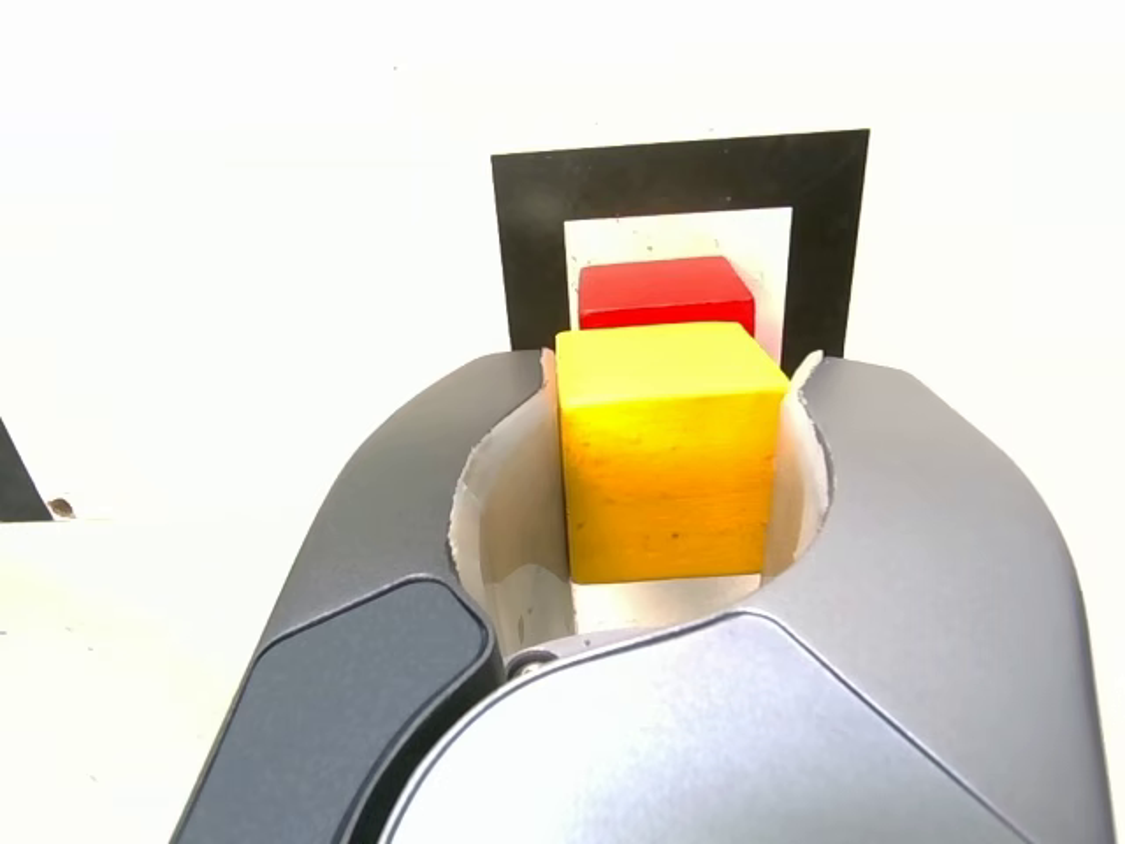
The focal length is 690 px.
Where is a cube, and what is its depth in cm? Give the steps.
Pixel: (686, 289)
Endpoints: (578, 289), (750, 296)
Apparent size = sqrt((750 - 578)^2 + (296 - 289)^2) = 172 px
True size ≈ 4.1 cm
Depth = focal length * true size / apparent size = 690 * 4.1 / 172 = 16.4 cm
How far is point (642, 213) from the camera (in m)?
0.185
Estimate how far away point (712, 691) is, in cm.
5.7
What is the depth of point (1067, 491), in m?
0.218
